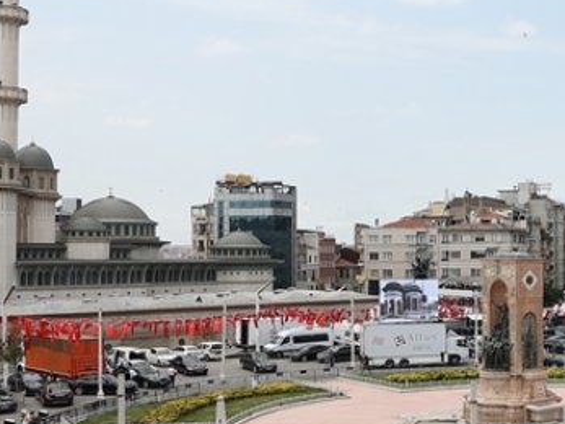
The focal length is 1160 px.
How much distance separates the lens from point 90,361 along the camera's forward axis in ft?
167

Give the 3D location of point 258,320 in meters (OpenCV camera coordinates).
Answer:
(-1.08, 5.80, 63.81)

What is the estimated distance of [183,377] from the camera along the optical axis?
2238 inches

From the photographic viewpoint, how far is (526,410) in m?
35.3

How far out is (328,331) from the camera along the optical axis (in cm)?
6559

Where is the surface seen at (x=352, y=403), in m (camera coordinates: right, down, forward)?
(2.68, 7.23, 44.22)

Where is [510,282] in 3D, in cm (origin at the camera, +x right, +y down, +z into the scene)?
(709, 223, 3588)

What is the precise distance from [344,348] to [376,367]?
6.14 metres

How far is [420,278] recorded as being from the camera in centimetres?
5839

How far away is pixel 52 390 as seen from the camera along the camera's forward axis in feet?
149

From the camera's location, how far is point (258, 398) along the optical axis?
44778 mm

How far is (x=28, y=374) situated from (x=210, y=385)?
24.8 ft

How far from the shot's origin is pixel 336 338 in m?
62.0

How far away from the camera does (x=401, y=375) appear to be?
50.1m
